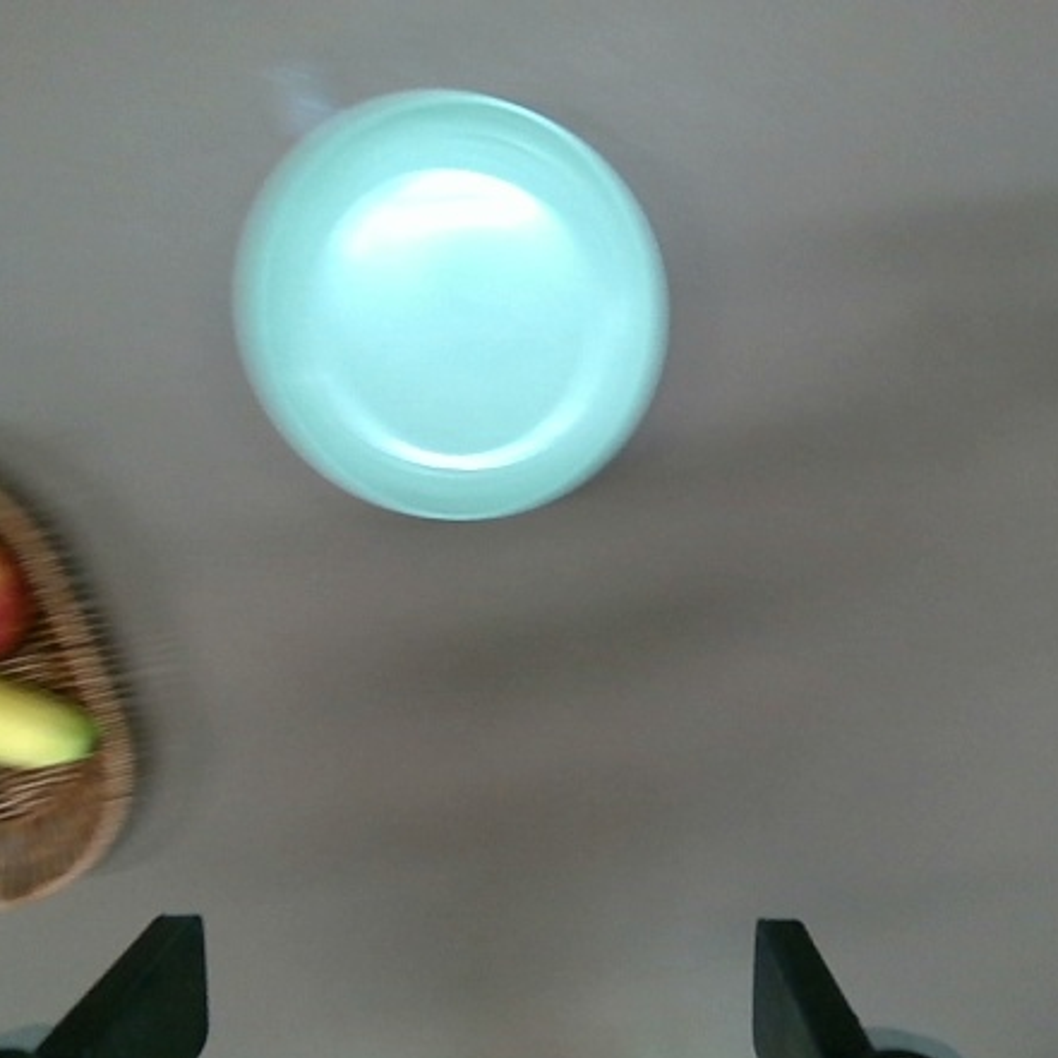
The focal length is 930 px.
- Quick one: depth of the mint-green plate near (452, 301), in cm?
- Looks like 46.3 cm.
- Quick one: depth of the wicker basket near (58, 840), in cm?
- Looks like 53.8 cm.
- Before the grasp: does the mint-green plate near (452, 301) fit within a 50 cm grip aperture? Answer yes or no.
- yes
